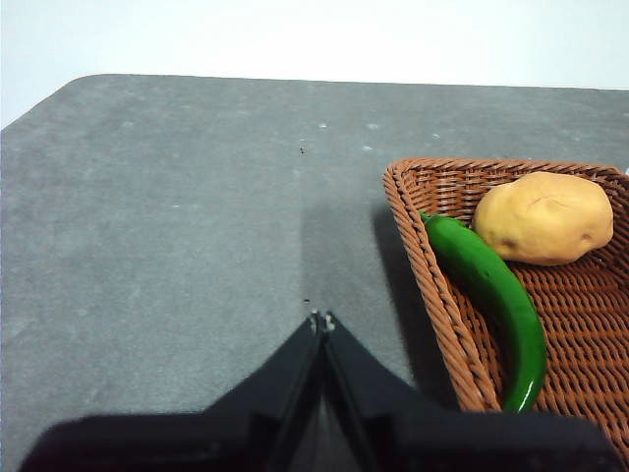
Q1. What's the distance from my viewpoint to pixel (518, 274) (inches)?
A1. approximately 12 in

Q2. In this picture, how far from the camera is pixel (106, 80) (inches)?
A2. approximately 27 in

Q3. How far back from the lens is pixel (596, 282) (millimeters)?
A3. approximately 314 mm

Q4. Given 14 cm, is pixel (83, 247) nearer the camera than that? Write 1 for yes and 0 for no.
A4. 0

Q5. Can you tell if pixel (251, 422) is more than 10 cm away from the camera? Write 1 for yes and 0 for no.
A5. 0

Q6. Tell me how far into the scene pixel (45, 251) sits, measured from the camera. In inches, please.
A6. approximately 13 in

